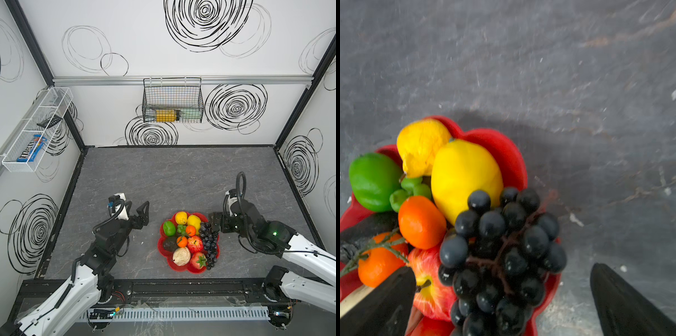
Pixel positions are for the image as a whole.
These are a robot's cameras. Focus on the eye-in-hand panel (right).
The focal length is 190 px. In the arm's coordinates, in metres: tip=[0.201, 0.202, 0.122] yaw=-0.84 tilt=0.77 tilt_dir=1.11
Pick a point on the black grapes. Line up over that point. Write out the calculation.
Black grapes: at (502, 252)
Where the gripper would land: (513, 262)
Offset right in the picture ~ -0.009 m
Offset up in the picture ~ 0.004 m
Picture right, in the arm's axes = (cos(yaw), sin(yaw)) = (cos(-0.84), sin(-0.84)) = (0.667, -0.745)
Picture up, in the arm's axes = (-sin(yaw), cos(yaw)) = (0.745, 0.667)
Move = offset right * picture right + offset up * picture up = -0.009 * (0.667, -0.745) + 0.004 * (0.745, 0.667) = (-0.003, 0.009) m
New position = tip + move = (0.201, 0.202) + (-0.003, 0.009) = (0.198, 0.211) m
Distance to move = sqrt((-0.003)**2 + 0.009**2) = 0.009 m
Lined up already (within 0.02 m)? 0.009 < 0.02, so yes
